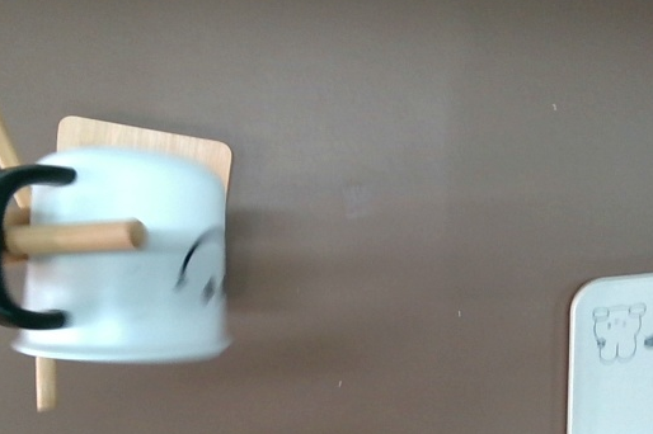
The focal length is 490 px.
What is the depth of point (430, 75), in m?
0.469
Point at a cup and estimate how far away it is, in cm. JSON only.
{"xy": [146, 305], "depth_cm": 20.4}
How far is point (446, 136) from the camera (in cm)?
48.0
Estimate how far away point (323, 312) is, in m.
0.507
